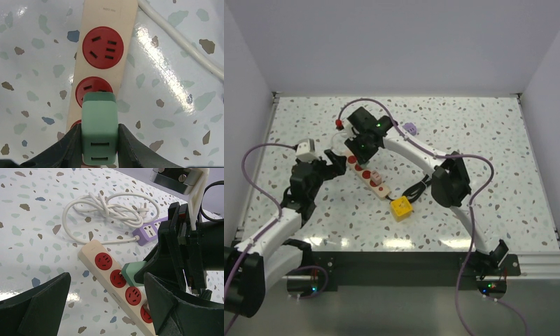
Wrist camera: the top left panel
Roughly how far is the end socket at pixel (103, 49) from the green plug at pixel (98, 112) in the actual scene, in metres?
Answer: around 0.063 m
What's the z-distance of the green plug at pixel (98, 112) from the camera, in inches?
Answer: around 5.5 in
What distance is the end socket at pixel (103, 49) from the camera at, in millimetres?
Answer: around 169 mm
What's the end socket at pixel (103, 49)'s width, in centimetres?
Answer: around 3.7 cm
